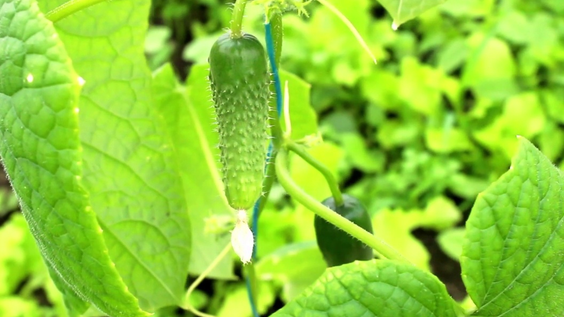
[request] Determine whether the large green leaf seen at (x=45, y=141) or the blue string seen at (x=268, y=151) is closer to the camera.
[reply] I'd say the large green leaf.
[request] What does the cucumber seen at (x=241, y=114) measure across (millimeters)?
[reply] Around 23 mm, I'd say.
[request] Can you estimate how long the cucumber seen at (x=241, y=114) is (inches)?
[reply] It's about 2.8 in long.
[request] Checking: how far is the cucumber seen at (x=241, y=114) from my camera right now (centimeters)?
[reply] It's roughly 39.4 cm from the lens.
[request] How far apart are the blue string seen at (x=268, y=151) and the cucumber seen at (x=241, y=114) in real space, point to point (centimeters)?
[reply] 7.0 cm or so.
